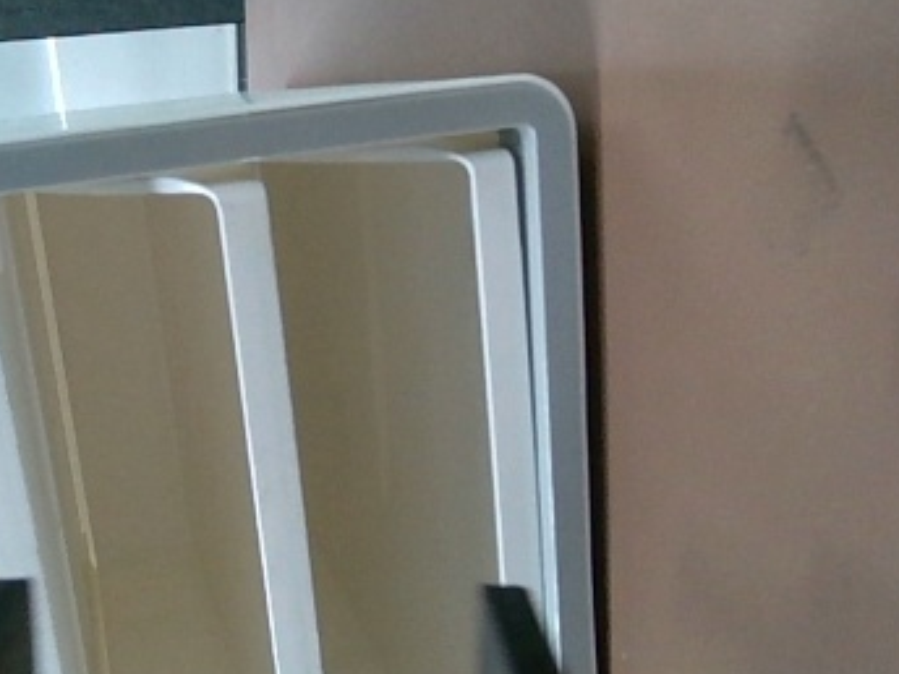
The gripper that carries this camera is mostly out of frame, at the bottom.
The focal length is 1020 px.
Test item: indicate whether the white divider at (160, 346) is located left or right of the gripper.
left

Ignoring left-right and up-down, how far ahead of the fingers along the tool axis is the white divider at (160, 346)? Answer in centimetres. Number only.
40.7

